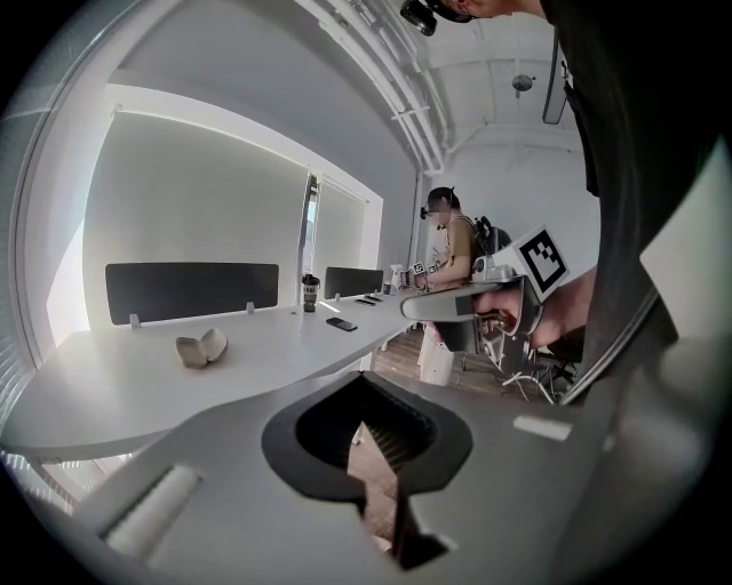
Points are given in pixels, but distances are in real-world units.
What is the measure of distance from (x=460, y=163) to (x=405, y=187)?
63.36 inches

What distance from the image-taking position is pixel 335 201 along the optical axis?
1.50 meters

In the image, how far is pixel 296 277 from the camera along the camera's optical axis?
49.17 inches

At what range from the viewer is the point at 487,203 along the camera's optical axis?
2582 mm

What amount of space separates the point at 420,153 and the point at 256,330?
3.37 meters

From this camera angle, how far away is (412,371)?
64.28 inches

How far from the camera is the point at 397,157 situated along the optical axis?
6.946 feet

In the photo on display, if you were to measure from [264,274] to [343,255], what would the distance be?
0.96 metres

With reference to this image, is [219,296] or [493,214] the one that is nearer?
[219,296]

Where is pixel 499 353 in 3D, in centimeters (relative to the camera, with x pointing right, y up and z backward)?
(15.1, -7.2, -15.8)

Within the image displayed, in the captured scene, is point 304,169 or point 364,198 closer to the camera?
point 304,169

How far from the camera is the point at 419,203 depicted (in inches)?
111.65

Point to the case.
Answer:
(200, 346)

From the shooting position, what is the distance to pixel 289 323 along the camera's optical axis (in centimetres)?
74.4

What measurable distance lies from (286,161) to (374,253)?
1.23 m

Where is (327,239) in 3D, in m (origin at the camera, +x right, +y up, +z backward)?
(-0.325, 0.447, -1.484)

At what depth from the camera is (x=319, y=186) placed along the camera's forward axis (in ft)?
4.25

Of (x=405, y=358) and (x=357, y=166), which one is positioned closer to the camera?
(x=357, y=166)
